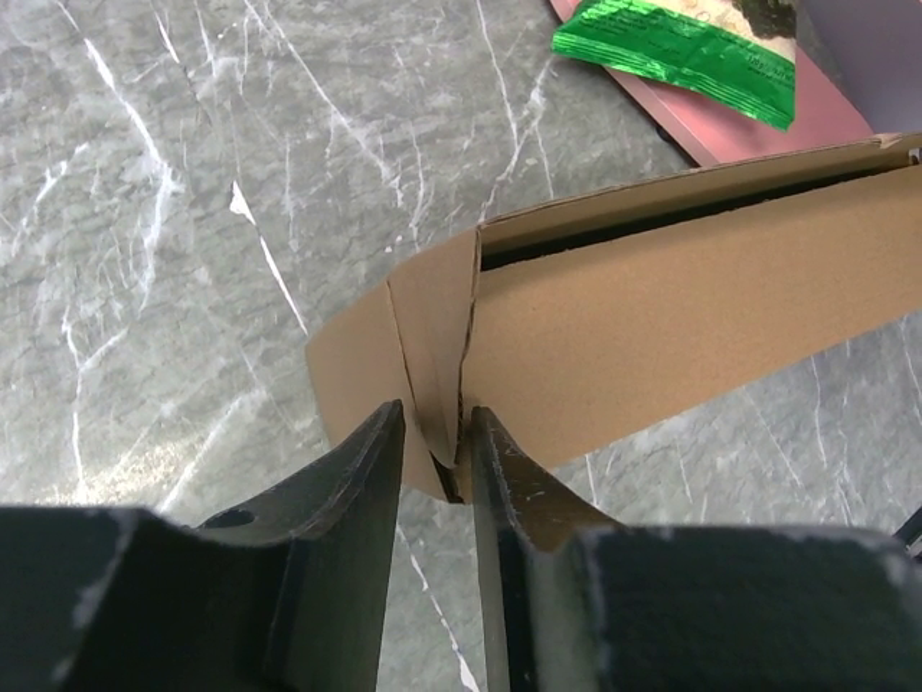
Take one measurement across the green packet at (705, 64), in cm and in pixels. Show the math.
Physical size ≈ 13.3 cm
Opposite edges: (600, 64), (794, 64)
Size in pixels = 794 - 600 = 194 px
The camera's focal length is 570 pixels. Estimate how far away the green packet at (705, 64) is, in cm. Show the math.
Depth = focal length · physical size / size in pixels = 570 · 13.3 / 194 = 39.1 cm
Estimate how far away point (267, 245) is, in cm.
32.9
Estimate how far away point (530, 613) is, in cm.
5.5
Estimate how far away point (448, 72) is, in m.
0.400
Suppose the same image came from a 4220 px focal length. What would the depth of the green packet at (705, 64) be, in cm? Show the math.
Depth = focal length · physical size / size in pixels = 4220 · 13.3 / 194 = 289.3 cm
